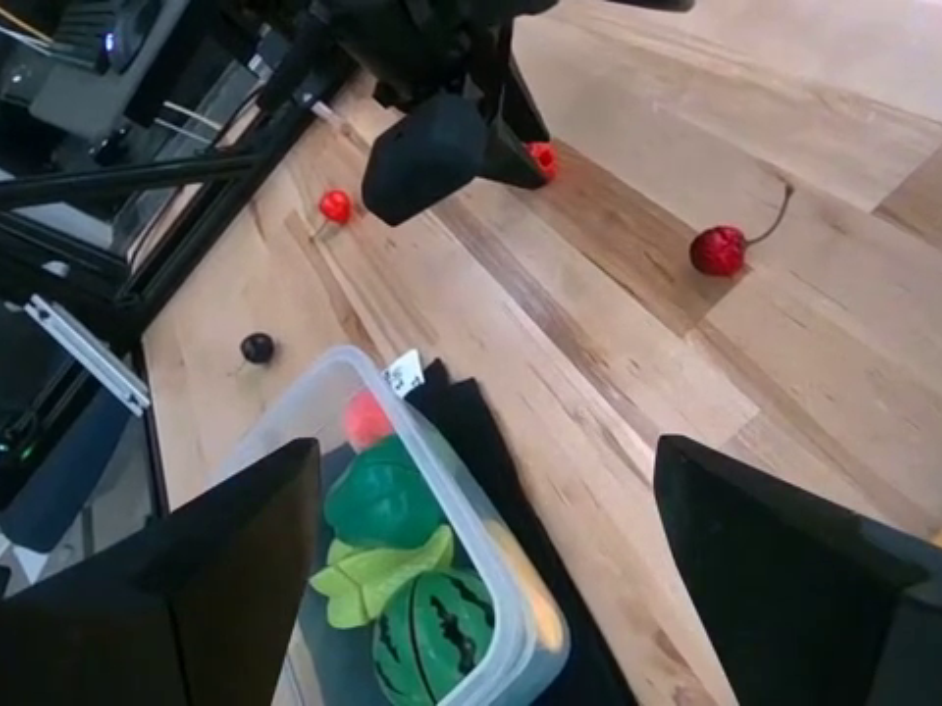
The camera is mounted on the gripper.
Query: To push the stem at (766, 234) toward the small white tag at (405, 371), should I put my hand on the left or right side of the stem at (766, 234), as seen from the camera?
Result: Right.
Query: Copying the photo's arrangement of the small white tag at (405, 371) and the stem at (766, 234) onto a shelf, which side would the stem at (766, 234) occupy, right or left?
Result: Right.
